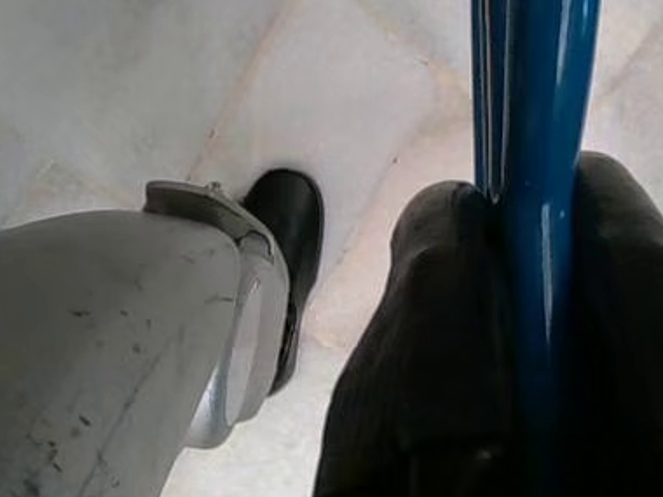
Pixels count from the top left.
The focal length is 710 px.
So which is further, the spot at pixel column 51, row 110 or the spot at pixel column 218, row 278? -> spot at pixel column 51, row 110
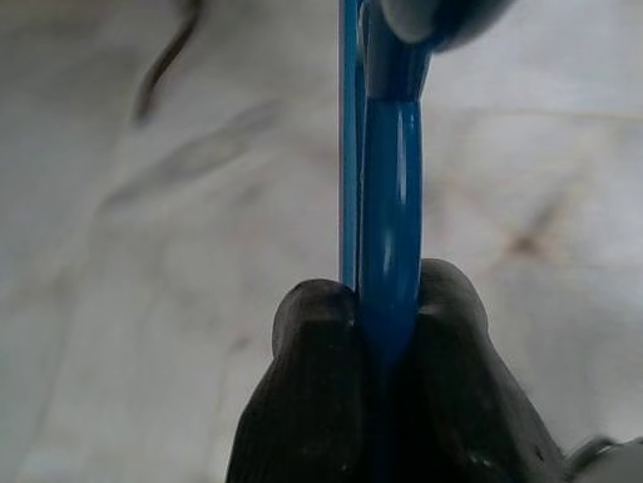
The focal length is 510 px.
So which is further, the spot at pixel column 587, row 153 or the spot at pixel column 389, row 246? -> spot at pixel column 587, row 153
